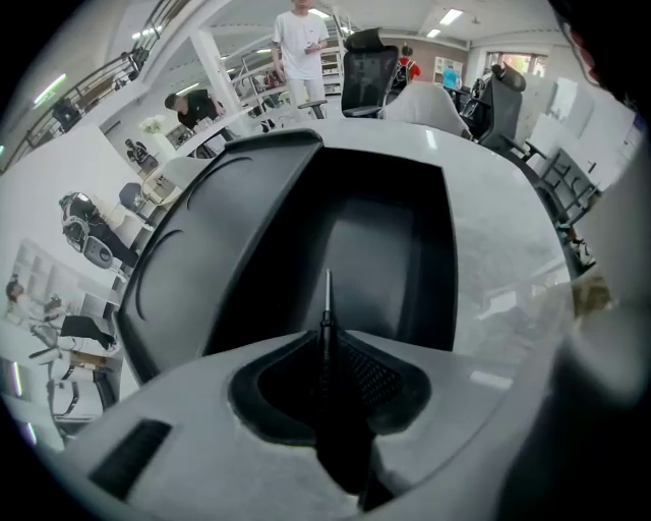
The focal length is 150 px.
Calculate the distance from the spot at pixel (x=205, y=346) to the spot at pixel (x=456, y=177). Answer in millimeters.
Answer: 359 mm.
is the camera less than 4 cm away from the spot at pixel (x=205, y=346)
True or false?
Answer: False.
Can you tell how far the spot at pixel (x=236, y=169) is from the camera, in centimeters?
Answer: 13.9 cm.
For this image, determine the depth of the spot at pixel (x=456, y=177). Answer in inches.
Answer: 7.5 in.
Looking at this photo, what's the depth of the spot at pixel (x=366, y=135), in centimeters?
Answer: 27.2 cm.
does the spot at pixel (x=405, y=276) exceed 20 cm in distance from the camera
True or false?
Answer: False.
